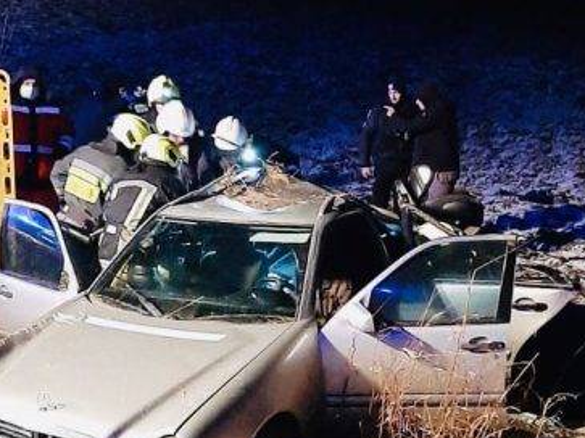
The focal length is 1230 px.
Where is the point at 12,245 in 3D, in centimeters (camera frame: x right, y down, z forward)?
(-156, 15, 690)

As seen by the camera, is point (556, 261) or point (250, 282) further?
point (556, 261)

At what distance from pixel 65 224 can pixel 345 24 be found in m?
12.5

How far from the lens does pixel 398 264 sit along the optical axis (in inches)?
238

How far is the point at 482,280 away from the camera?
6081mm

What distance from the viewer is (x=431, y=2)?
21.0 metres

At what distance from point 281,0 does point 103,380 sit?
16.0 meters

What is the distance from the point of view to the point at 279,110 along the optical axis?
1522cm

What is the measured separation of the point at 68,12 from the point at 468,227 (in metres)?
12.1

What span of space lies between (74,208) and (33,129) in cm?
145

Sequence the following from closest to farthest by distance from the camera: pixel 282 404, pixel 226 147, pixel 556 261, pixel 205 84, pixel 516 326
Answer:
1. pixel 282 404
2. pixel 516 326
3. pixel 226 147
4. pixel 556 261
5. pixel 205 84

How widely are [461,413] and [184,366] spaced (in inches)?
55.4

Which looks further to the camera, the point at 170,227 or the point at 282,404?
the point at 170,227

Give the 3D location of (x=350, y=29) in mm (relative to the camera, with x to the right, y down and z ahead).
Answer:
(903, -2929, 19159)

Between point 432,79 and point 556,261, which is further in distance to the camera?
point 432,79

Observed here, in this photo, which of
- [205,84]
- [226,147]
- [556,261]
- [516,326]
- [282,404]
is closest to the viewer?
[282,404]

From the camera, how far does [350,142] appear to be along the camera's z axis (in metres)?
14.0

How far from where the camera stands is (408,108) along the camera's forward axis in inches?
380

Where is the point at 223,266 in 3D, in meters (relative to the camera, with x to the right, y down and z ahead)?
(-0.35, 0.24, 6.22)

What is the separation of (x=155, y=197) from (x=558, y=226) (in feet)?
15.9

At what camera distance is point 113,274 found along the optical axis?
6.36 meters

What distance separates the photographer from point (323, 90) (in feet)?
52.9

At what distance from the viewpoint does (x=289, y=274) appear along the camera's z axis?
6.13m
